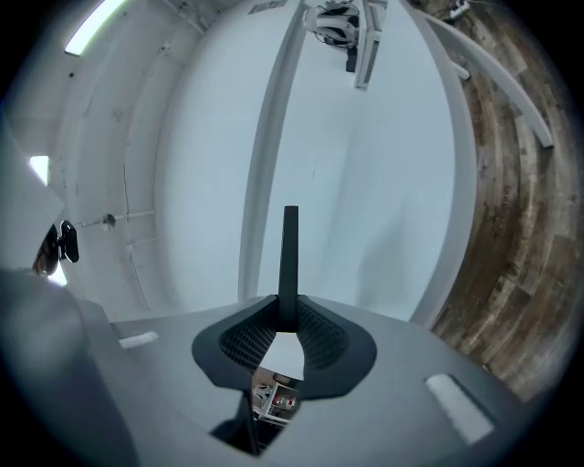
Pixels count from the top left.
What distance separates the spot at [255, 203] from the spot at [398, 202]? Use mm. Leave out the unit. 1131
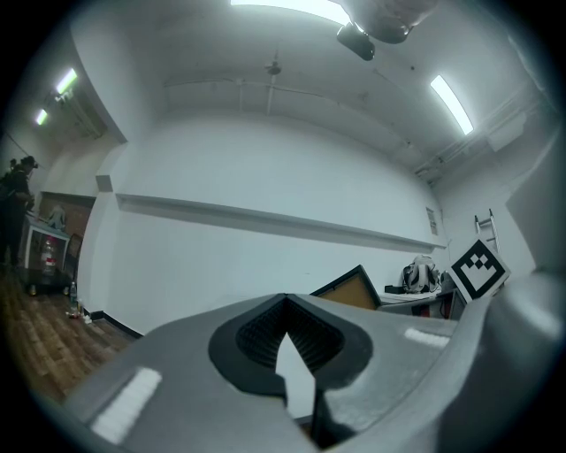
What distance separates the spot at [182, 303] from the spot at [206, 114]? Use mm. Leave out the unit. 2150
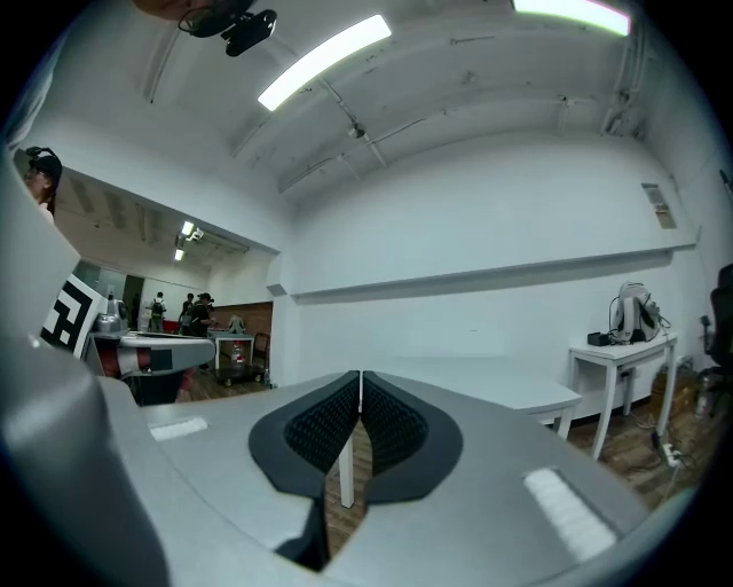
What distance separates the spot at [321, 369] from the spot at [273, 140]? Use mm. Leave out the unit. 2871
